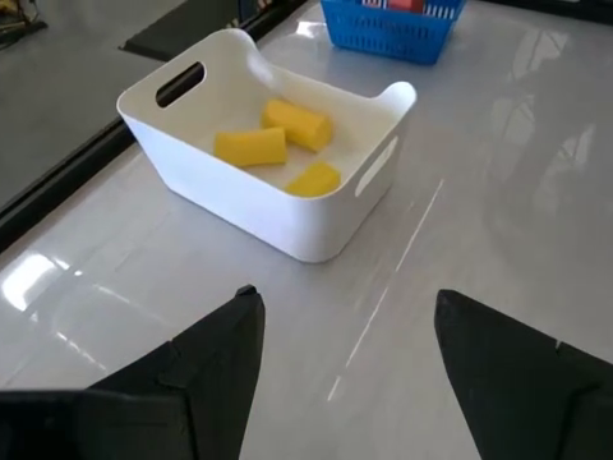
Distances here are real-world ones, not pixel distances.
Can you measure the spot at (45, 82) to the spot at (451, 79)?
84.2 inches
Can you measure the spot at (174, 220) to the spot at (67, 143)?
64.0 inches
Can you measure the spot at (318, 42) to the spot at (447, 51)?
6.1 inches
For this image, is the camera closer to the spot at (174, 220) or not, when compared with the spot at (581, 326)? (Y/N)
N
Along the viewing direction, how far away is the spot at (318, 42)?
20.2 inches
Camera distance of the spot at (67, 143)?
66.4 inches
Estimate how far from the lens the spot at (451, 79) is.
17.9 inches
